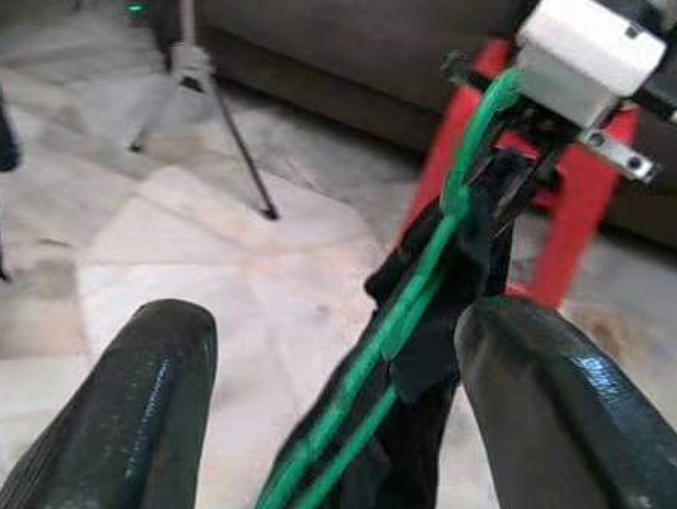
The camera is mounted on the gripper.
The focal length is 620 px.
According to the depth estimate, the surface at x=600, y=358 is 3 inches from the camera.
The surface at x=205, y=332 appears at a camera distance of 4 inches.
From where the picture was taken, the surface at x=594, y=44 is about 9 inches away.
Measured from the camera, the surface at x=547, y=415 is 3 inches away.
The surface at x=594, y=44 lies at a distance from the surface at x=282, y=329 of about 38 inches.
